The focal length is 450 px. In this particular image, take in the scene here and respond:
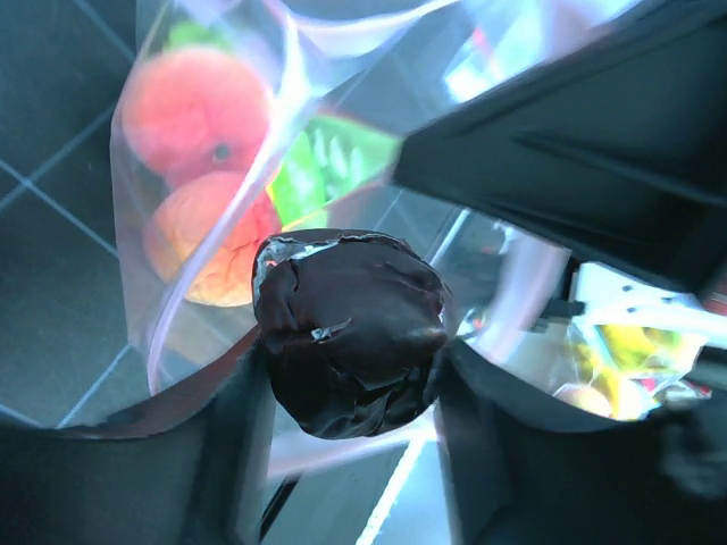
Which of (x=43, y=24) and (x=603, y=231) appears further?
(x=43, y=24)

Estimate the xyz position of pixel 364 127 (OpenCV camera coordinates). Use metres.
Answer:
(-0.001, -0.139, 0.421)

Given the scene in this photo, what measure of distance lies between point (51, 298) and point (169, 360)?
86mm

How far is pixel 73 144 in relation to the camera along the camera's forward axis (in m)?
0.273

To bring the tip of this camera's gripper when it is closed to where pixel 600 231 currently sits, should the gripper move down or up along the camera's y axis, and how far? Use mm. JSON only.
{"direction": "up", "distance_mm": 30}

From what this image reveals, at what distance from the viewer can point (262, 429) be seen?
0.120 meters

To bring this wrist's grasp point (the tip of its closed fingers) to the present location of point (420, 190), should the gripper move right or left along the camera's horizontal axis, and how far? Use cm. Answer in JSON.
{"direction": "right", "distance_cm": 2.0}

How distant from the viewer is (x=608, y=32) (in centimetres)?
10.7

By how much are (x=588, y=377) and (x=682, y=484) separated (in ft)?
2.164

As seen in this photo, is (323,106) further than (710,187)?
Yes

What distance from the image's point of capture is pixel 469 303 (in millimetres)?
483

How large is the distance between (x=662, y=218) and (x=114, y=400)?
0.322 metres

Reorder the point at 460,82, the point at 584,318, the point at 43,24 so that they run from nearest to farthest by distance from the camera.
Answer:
the point at 43,24
the point at 584,318
the point at 460,82

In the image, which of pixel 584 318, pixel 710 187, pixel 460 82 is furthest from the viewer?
pixel 460 82

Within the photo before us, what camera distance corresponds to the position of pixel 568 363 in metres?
0.655

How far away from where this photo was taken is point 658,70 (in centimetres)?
9.9

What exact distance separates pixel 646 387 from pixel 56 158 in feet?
2.630

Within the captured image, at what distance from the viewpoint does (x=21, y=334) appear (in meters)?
0.263

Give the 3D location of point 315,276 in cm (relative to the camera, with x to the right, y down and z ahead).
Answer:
(-1.3, 0.0, 11.5)

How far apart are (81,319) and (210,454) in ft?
0.837

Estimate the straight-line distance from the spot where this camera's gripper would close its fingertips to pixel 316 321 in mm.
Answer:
42

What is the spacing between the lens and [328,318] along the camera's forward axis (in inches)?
4.24

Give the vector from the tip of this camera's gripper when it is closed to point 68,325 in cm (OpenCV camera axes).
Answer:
(-18.3, 1.3, 12.9)

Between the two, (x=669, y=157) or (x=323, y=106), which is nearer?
(x=669, y=157)

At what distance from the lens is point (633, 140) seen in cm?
10.8

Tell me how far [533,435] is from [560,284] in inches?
14.35

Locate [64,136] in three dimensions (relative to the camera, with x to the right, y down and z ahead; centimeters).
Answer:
(-18.4, -8.4, 27.0)
